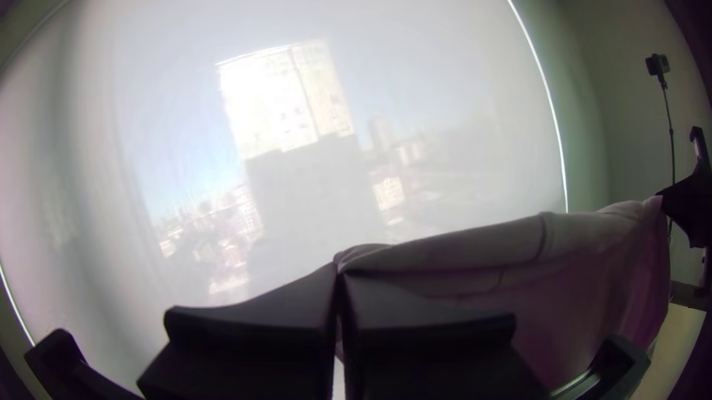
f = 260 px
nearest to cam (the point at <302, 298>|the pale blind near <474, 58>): The point at <302, 298>.
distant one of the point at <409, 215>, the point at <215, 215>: The point at <409, 215>.
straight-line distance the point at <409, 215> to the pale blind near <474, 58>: 45.4cm.
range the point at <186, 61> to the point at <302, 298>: 46.3cm.
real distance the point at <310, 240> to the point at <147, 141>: 32.8cm.
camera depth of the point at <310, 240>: 41.5cm.
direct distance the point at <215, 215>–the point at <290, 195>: 12.5cm.
